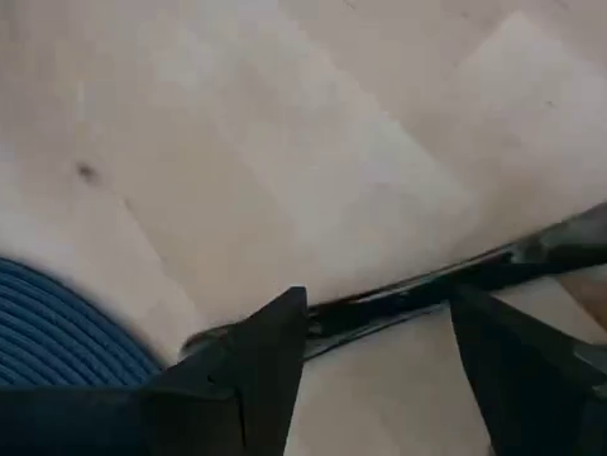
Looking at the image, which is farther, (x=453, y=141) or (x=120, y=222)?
(x=120, y=222)

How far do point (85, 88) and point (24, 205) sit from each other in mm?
54

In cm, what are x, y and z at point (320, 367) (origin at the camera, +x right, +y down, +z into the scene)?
(0.5, 4.2, 12.3)

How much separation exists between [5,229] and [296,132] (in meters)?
0.13

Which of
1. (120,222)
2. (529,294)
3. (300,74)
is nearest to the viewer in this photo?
(529,294)

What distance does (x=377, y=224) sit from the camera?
0.390 ft

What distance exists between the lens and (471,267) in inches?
4.25

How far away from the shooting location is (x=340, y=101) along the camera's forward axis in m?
0.12

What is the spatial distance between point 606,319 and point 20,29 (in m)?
0.24

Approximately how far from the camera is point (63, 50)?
17.1 centimetres

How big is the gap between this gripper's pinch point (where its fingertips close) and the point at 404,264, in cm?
1.4

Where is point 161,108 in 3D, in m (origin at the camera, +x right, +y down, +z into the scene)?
(-0.050, -0.043, 0.151)

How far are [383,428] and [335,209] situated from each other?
6.5 cm

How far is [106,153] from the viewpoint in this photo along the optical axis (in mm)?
160

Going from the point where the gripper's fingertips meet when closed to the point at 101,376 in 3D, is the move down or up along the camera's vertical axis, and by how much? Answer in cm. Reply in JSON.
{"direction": "down", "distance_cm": 3.4}

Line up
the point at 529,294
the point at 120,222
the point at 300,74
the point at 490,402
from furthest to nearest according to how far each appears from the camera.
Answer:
1. the point at 120,222
2. the point at 300,74
3. the point at 529,294
4. the point at 490,402

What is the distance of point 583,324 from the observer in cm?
9.7

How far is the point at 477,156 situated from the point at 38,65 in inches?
6.90

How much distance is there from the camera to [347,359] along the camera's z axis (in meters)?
0.12

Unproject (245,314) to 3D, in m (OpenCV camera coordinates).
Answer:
(-0.018, 0.028, 0.134)

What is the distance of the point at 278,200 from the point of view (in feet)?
0.43

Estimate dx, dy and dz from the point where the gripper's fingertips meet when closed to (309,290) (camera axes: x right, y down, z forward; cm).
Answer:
(-1.8, 0.0, 1.8)

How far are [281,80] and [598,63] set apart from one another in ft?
0.29

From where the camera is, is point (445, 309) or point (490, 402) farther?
point (445, 309)

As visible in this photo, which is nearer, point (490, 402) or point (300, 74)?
point (490, 402)

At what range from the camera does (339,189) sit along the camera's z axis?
0.12 metres

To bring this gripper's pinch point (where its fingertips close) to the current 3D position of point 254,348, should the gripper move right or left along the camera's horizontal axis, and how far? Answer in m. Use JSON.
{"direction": "left", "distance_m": 0.029}
